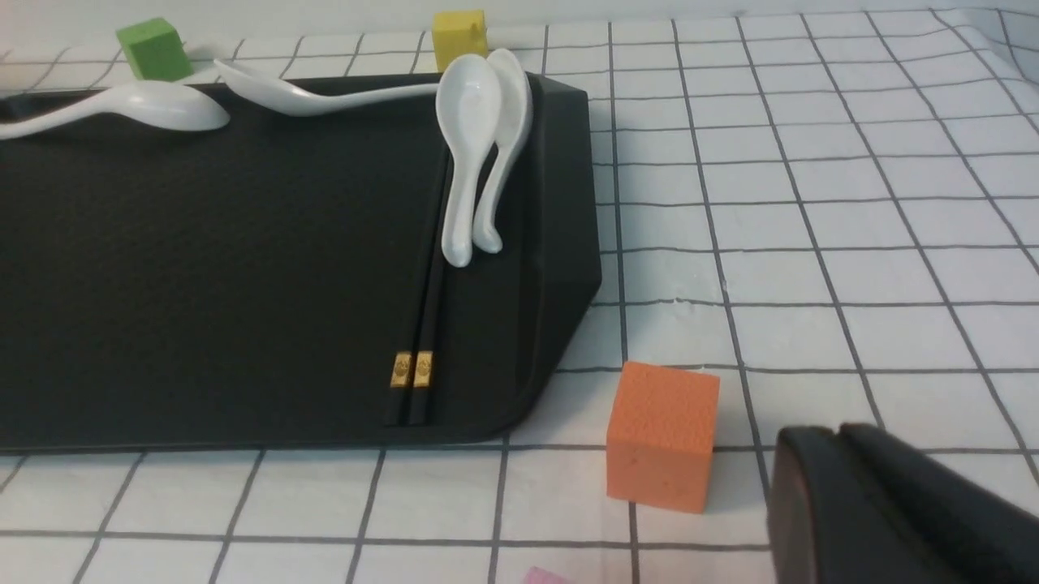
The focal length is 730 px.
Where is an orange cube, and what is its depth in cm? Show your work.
Location: (661, 434)
Endpoints: (651, 506), (671, 366)
Apparent size = sqrt((671 - 651)^2 + (506 - 366)^2) = 141 px
Real size: about 5.0 cm
Distance from the camera = focal length * real size / apparent size = 730 * 5.0 / 141 = 25.9 cm
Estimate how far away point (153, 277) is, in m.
0.38
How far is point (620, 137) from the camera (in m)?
0.45
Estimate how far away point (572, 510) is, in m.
0.26
